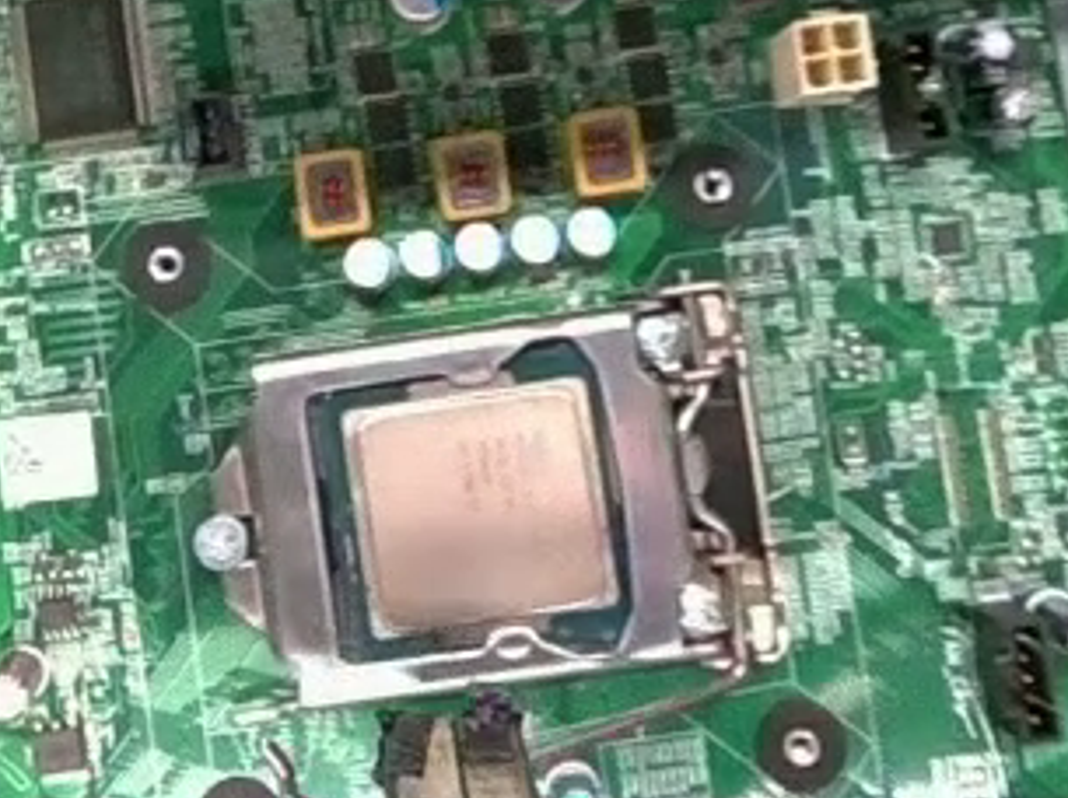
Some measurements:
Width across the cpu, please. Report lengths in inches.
~1.3 inches.
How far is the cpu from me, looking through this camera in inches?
~7.1 inches.
